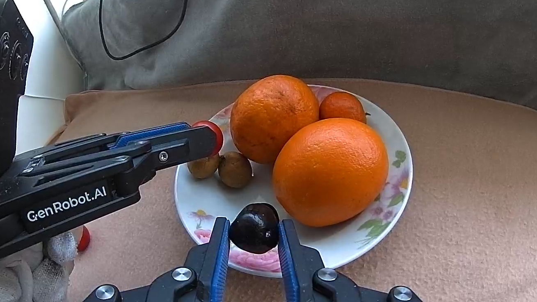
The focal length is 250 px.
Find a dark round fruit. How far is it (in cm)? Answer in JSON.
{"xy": [252, 232], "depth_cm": 11.0}
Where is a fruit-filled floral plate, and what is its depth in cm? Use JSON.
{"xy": [202, 200], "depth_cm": 18.7}
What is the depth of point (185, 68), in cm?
28.7
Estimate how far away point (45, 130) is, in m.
0.373
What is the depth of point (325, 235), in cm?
15.0
